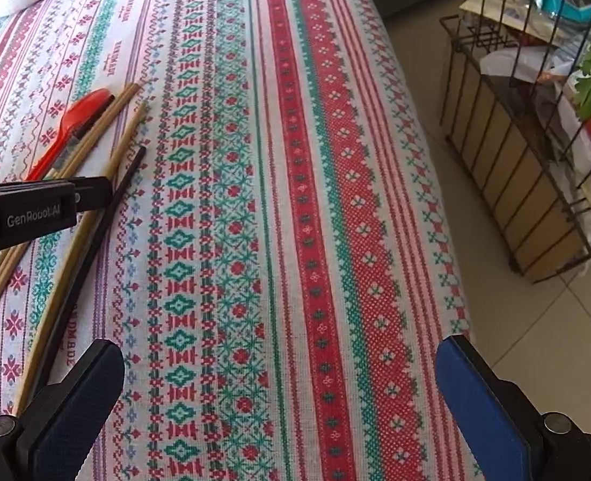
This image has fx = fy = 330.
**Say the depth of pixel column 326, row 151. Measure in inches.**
8.3 in

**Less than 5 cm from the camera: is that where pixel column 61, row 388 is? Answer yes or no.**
no

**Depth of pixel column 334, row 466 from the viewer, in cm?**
15.0 cm

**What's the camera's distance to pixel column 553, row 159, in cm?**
30.9 cm

